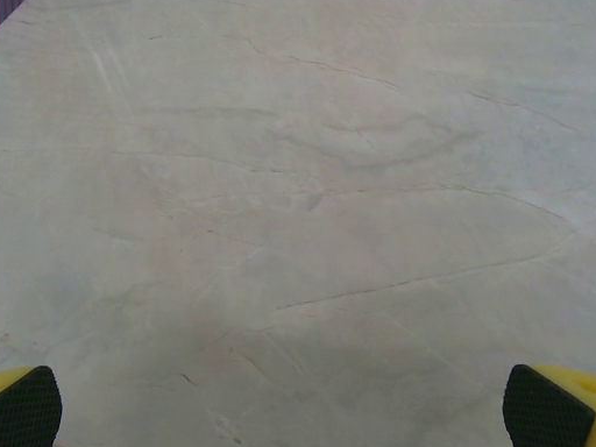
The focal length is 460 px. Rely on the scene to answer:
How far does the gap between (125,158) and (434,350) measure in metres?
0.170

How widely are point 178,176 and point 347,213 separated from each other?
83 millimetres

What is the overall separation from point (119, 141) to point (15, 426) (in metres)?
0.183

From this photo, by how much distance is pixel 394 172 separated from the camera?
0.207 meters

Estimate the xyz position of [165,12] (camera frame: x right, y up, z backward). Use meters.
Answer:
(-0.093, 0.149, -0.315)

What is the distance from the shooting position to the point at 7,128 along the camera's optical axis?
0.253 m

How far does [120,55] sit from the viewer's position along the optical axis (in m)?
0.287

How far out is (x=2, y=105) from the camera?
0.875 ft

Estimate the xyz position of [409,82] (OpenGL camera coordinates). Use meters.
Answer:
(0.059, 0.075, -0.243)

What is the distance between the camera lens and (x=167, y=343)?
6.53 inches

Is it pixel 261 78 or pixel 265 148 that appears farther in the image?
pixel 261 78

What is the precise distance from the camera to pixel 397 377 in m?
0.153

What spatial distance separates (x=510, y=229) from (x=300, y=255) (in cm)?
8.3

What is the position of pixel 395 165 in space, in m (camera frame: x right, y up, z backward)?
(0.044, 0.026, -0.209)

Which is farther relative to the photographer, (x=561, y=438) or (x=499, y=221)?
(x=499, y=221)

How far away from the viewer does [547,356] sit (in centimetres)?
15.3

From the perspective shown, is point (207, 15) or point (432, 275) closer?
point (432, 275)

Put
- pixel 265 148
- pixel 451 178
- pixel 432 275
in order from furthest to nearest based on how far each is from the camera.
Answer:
pixel 265 148
pixel 451 178
pixel 432 275

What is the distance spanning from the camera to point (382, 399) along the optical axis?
149mm

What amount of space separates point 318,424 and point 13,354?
0.118m

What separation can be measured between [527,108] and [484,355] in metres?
0.130

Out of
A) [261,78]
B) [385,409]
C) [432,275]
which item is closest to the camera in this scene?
[385,409]

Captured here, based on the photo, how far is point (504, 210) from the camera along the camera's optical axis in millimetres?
189
